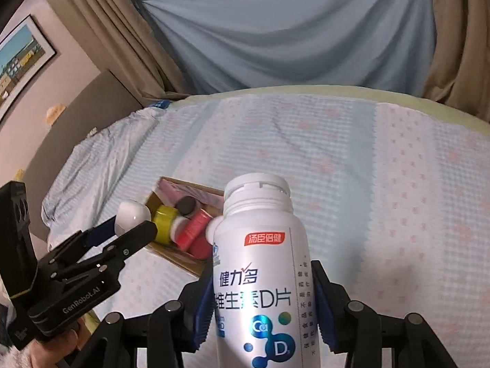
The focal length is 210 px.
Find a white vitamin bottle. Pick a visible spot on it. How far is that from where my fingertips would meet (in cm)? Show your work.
Where the fingertips would meet: pixel (264, 269), depth ≈ 12.9 cm
White vitamin bottle: pixel (263, 286), depth ≈ 7.9 cm
Ahead = object depth - fingertip depth = 7.9 - 12.9 = -5.0 cm
Right of the fingertips ≈ -0.1 cm
Down from the fingertips ≈ -0.7 cm
Distance = sqrt(ahead^2 + right^2 + down^2) = sqrt((-5.0)^2 + (-0.1)^2 + (-0.7)^2) = 5.0 cm
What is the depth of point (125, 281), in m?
0.506
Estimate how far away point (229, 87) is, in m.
0.980
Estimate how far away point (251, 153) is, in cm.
55.0
